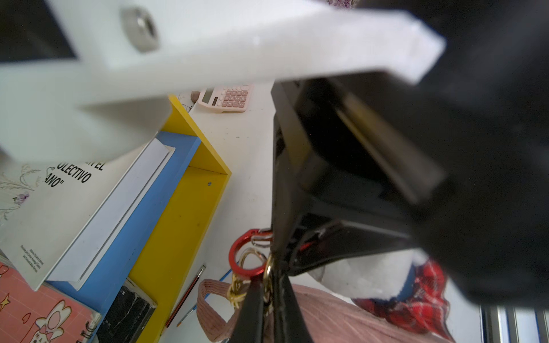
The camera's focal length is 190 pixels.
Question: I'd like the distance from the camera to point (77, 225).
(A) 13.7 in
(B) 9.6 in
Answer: (B)

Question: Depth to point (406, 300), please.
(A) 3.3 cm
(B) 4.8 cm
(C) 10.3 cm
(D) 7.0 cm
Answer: (C)

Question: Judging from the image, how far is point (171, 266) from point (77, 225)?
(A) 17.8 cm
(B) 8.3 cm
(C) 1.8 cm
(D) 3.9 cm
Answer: (A)

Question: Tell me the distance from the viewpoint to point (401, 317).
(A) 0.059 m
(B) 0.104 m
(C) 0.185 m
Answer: (B)

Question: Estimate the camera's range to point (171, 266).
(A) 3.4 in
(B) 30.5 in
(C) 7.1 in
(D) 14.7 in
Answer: (D)

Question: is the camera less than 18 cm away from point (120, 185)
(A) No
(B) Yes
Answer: (A)

